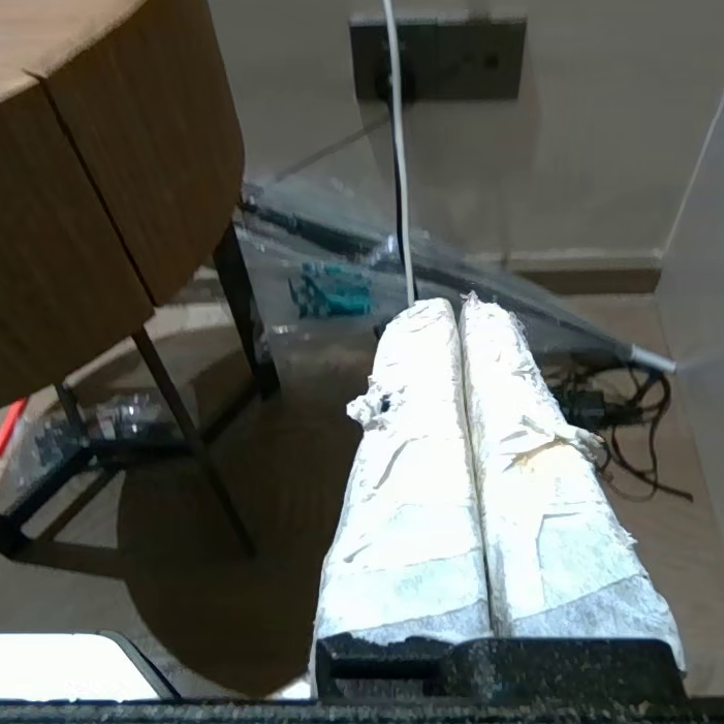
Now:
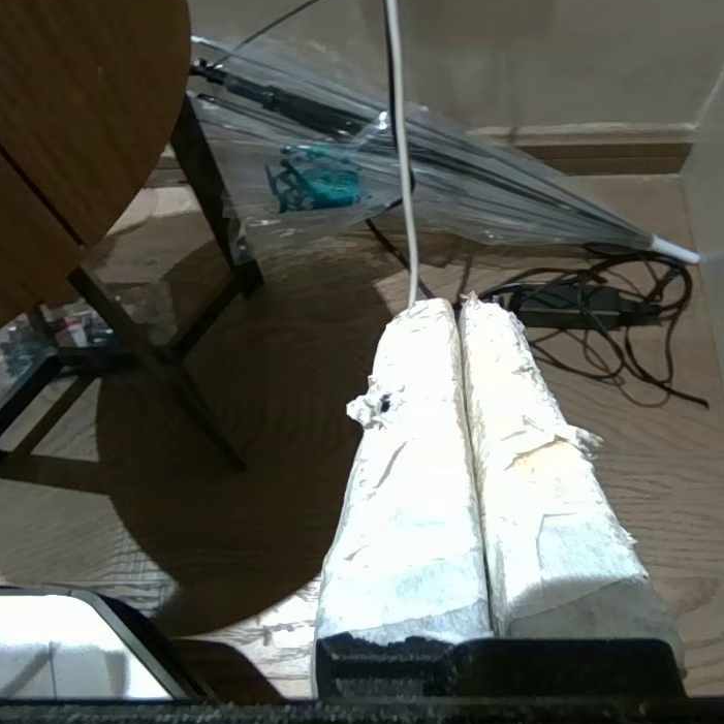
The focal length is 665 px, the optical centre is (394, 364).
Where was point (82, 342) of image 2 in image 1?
[111, 436]
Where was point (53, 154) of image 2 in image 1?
[144, 230]
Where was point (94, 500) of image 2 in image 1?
[110, 584]
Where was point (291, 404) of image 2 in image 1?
[302, 496]
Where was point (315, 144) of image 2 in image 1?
[332, 262]
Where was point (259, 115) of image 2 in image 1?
[285, 238]
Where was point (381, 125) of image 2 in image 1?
[389, 247]
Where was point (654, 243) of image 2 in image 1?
[633, 352]
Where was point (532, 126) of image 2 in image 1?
[520, 252]
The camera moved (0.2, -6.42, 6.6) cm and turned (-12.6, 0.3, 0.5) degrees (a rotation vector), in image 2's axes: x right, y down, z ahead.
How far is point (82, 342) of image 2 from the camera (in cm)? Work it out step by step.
In image 1: (111, 436)
Lens distortion: small
Corrected for the turn = (111, 436) rotated by (12.6, -0.3, -0.5) degrees = (107, 292)
Shift in y = 292 − 342 = -50 px
Pixels from centre = 292 − 364 = -72 px
Depth = (focal length × move down − pixels from centre × move ahead) / shift = (665 × (-6.42) − (-72) × 6.6) / (-50) = (-4269.3 − (-475.2)) / (-50) = -3794.1 / (-50) = 75.9 cm
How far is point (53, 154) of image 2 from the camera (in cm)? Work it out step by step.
In image 1: (144, 230)
Lens distortion: small
Corrected for the turn = (144, 230) rotated by (12.6, -0.3, -0.5) degrees = (120, 70)
Shift in y = 70 − 154 = -84 px
Pixels from centre = 70 − 364 = -294 px
Depth = (focal length × move down − pixels from centre × move ahead) / shift = (665 × (-6.42) − (-294) × 6.6) / (-84) = (-4269.3 − (-1940.4)) / (-84) = -2328.9 / (-84) = 27.7 cm
